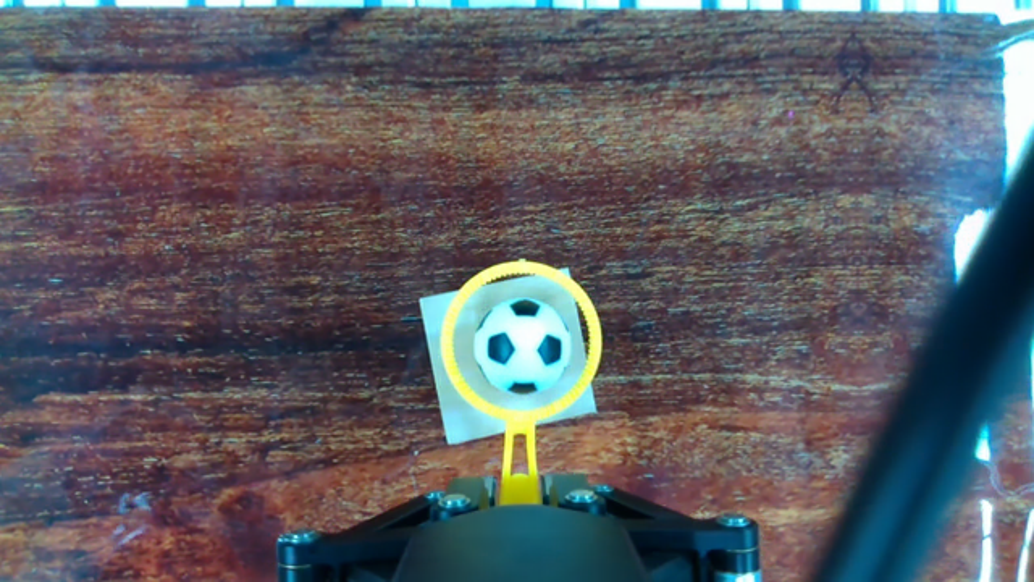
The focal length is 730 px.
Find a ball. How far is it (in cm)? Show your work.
Pixel: (522, 337)
Edges: (475, 346), (571, 346)
Size in pixels = 571 - 475 = 96 px
Real size: about 3.4 cm
Distance from the camera = focal length * real size / size in pixels = 730 * 3.4 / 96 = 25.9 cm
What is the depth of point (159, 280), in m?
0.333
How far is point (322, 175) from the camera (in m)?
0.338
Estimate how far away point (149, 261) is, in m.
0.333
